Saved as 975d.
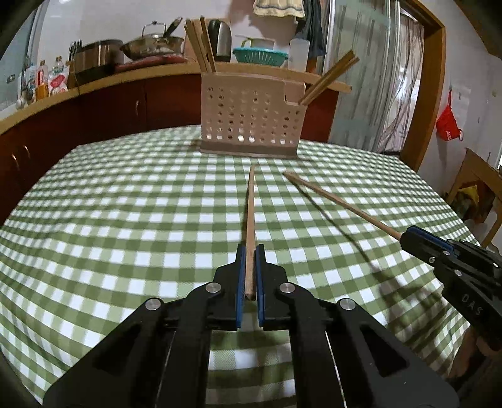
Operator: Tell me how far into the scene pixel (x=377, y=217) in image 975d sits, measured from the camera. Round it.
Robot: 0.24 m
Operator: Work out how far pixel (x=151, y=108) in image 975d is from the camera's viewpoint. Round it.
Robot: 0.60 m
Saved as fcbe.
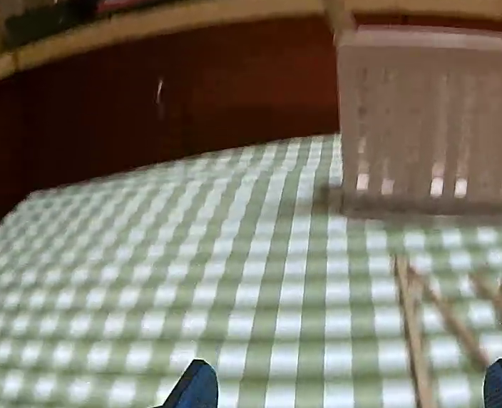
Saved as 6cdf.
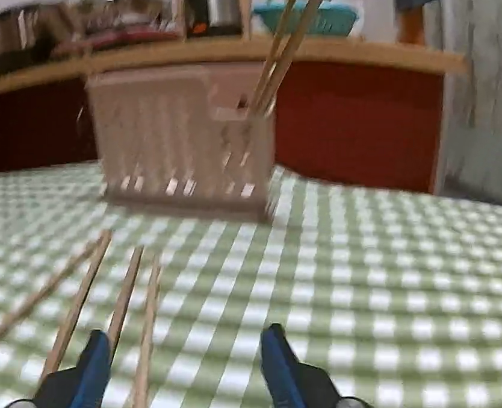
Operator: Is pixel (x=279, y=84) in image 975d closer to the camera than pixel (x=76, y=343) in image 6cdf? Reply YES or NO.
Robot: NO
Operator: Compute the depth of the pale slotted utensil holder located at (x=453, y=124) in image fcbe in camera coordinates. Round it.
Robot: 0.29 m
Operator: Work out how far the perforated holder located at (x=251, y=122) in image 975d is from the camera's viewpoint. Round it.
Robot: 0.31 m
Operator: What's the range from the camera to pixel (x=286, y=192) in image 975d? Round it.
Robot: 0.26 m
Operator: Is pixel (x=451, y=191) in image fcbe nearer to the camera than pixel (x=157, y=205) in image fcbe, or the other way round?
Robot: pixel (x=451, y=191) in image fcbe
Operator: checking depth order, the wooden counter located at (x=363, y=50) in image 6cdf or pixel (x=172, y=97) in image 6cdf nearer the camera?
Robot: pixel (x=172, y=97) in image 6cdf
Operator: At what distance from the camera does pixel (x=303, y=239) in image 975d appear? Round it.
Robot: 0.19 m
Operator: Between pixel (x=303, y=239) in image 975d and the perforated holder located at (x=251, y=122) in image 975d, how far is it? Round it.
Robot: 0.21 m
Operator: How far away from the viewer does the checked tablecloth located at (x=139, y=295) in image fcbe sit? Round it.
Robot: 0.30 m
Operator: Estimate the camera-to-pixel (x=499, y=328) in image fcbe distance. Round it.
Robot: 0.22 m
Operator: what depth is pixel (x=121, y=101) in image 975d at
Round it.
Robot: 0.56 m
